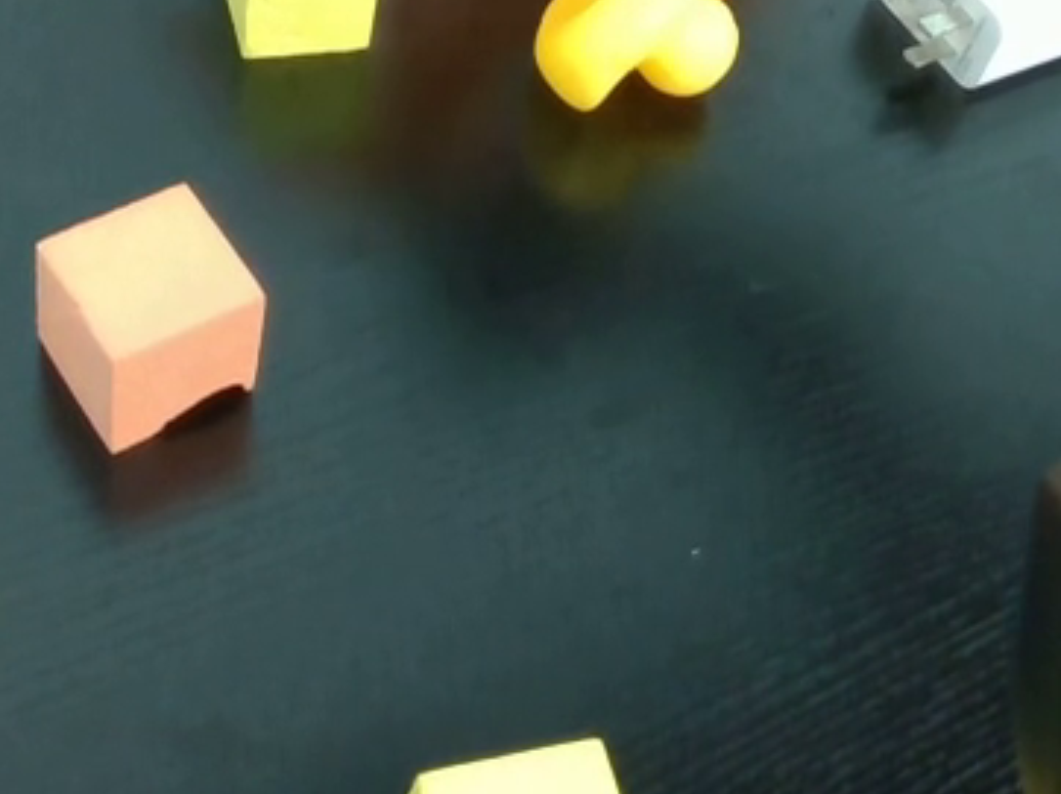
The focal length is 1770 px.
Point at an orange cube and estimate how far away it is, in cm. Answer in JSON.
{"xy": [150, 306], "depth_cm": 37.4}
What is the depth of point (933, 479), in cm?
42.0
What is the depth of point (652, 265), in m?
0.45
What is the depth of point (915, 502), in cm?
41.5
